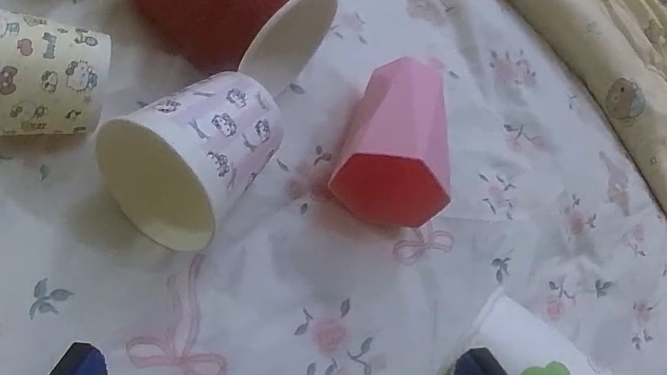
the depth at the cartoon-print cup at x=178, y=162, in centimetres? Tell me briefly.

Looking through the camera, the cartoon-print cup at x=178, y=162 is about 17.4 cm away.

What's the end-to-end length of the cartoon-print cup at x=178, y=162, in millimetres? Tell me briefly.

A ruler laid along the cartoon-print cup at x=178, y=162 would read about 89 mm.

